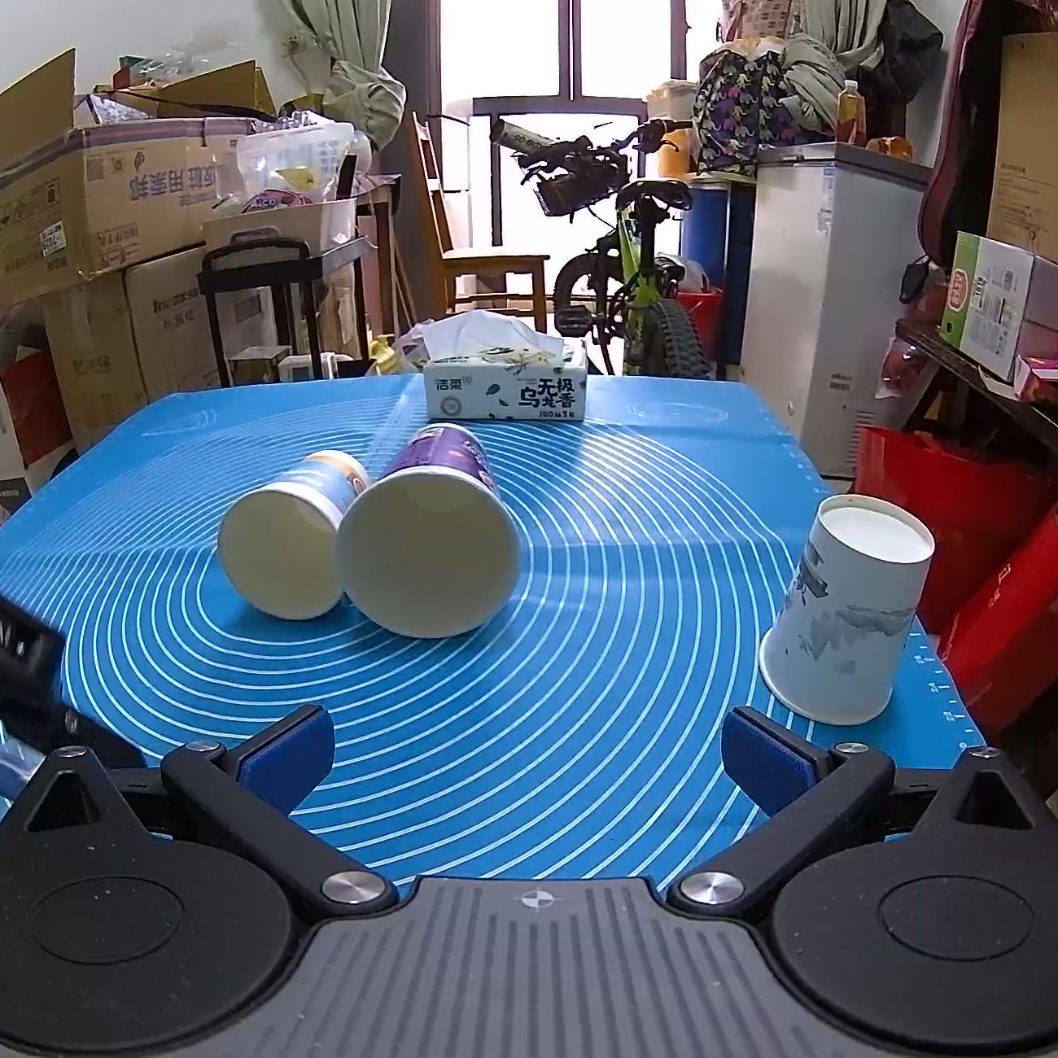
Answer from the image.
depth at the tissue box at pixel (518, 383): 0.466 metres.
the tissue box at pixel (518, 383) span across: 0.055 metres.
